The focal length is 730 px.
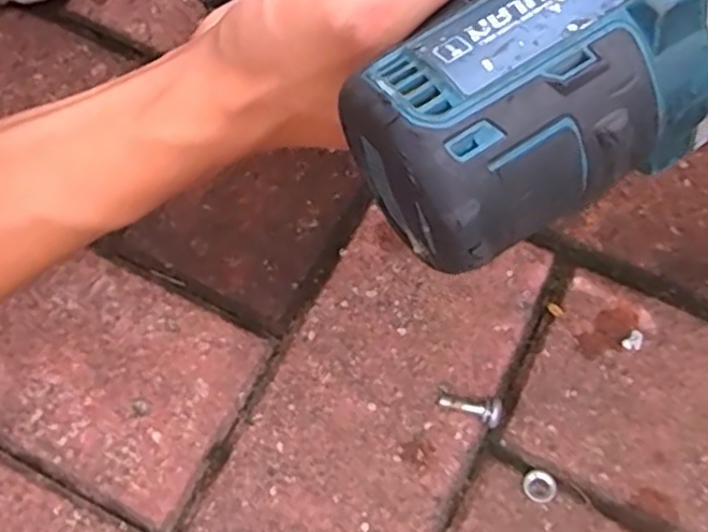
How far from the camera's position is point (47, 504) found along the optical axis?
35.6 cm

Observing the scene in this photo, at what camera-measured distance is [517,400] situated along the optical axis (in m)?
0.376

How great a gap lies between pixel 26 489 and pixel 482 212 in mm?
296

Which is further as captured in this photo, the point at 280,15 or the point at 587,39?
the point at 280,15

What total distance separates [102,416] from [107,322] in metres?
0.050

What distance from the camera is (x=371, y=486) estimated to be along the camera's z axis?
1.179 feet

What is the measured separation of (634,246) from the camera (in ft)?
1.307

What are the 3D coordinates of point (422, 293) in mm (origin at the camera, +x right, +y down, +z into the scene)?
(37, 15, 392)

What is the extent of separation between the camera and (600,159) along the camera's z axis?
0.175 meters

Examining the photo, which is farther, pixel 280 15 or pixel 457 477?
pixel 457 477

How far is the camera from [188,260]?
403 mm

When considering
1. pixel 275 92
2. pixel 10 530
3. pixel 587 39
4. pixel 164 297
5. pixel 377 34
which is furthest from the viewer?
pixel 164 297

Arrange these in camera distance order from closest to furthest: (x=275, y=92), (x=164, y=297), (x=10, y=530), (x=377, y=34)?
(x=377, y=34) < (x=275, y=92) < (x=10, y=530) < (x=164, y=297)

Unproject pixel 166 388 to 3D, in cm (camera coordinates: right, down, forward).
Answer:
(-9.7, 6.3, 37.8)

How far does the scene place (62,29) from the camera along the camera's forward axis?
18.01 inches

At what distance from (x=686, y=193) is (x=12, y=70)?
403mm

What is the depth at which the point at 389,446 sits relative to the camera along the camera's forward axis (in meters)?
0.366

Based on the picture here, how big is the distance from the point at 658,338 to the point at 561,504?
0.101 meters

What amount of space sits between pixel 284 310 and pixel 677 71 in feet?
0.846

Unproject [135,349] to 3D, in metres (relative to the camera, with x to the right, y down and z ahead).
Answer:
(-0.115, 0.044, 0.386)

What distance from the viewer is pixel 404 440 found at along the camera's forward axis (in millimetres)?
367

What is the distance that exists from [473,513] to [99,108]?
253 millimetres
